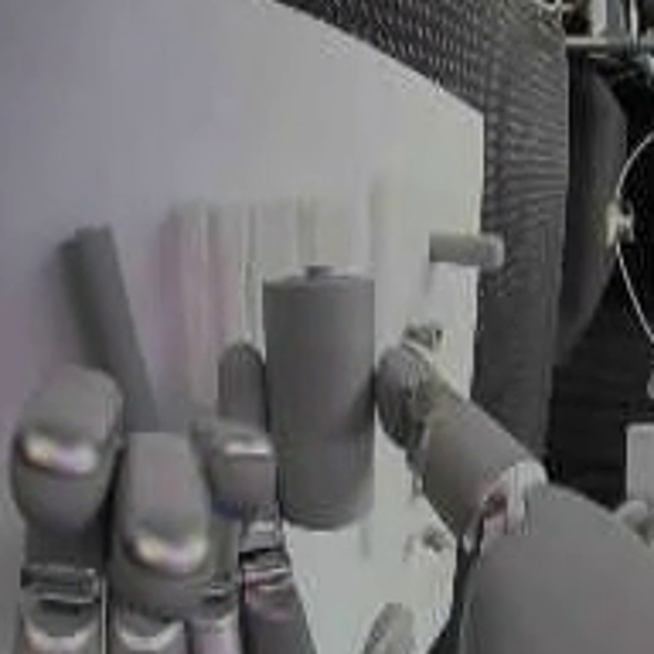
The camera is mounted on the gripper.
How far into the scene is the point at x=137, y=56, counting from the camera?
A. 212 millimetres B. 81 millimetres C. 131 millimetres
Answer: C.
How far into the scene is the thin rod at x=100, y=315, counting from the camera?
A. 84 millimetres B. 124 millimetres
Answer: B.
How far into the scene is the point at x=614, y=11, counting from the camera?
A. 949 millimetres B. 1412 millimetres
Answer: A.
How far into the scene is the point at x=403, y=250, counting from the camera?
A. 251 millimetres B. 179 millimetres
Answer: A.
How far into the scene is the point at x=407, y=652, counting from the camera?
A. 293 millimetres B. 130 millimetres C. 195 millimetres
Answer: A.
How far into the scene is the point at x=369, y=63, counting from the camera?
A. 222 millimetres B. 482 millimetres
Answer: A.
